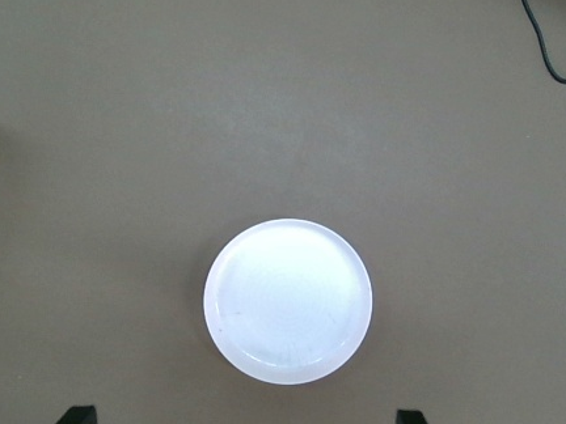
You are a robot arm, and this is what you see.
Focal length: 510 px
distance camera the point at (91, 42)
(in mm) 562 millimeters
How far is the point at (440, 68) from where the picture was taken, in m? 0.564 meters
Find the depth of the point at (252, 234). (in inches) 21.9 inches
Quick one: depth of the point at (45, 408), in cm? 57.2 centimeters
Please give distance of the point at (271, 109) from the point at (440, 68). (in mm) 191 millimeters
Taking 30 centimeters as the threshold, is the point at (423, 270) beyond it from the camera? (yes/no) yes
